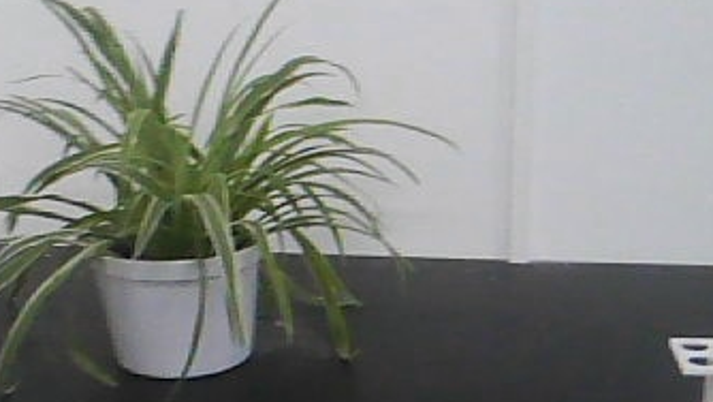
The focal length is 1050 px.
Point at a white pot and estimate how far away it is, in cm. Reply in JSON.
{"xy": [146, 294], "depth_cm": 99.5}
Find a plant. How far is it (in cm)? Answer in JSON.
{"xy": [231, 176], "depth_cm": 100.4}
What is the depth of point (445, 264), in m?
1.41
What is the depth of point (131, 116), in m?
1.00
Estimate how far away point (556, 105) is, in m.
1.37
